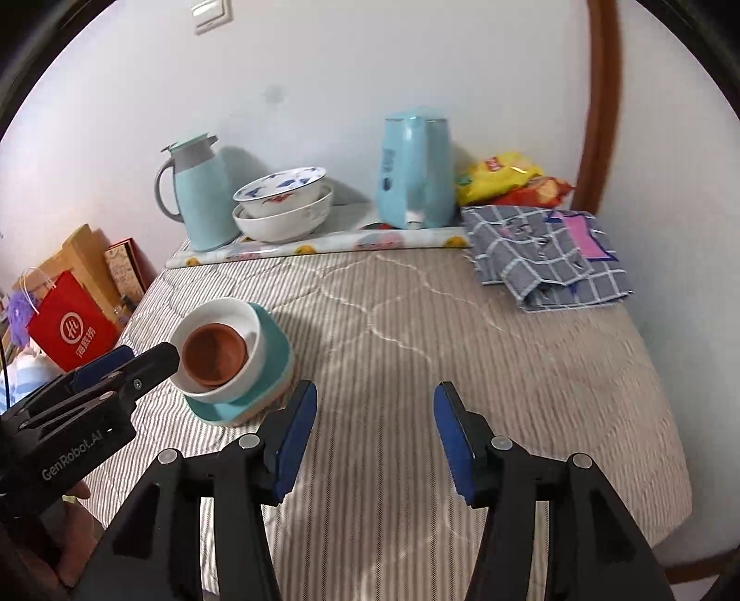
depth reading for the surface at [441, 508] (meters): 0.206
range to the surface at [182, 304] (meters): 0.415
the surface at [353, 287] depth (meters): 0.406
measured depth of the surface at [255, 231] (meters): 0.437
